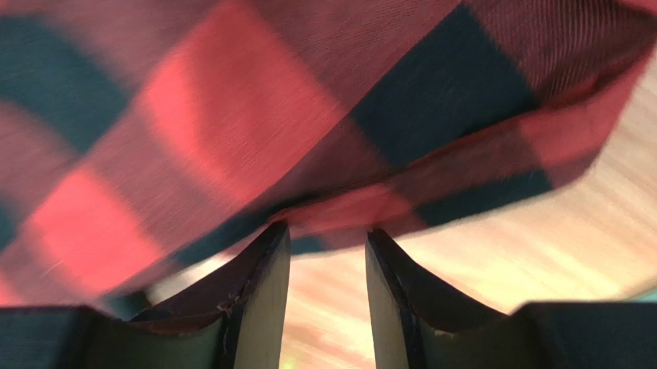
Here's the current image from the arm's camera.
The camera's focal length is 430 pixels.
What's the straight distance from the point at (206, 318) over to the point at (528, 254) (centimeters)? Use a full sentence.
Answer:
The vector from the point at (206, 318) to the point at (528, 254) has a length of 13.8 centimeters.
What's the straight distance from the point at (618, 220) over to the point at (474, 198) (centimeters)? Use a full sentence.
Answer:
The vector from the point at (618, 220) to the point at (474, 198) has a length of 5.0 centimeters.
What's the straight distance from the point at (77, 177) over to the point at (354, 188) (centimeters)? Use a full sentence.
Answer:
The vector from the point at (77, 177) to the point at (354, 188) has a length of 11.9 centimeters.
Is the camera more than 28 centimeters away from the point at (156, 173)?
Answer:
no
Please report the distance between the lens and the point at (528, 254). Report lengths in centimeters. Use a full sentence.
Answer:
The camera is separated from the point at (528, 254) by 16.7 centimeters.
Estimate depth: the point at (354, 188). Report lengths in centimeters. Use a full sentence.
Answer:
The point at (354, 188) sits 15.4 centimeters from the camera.
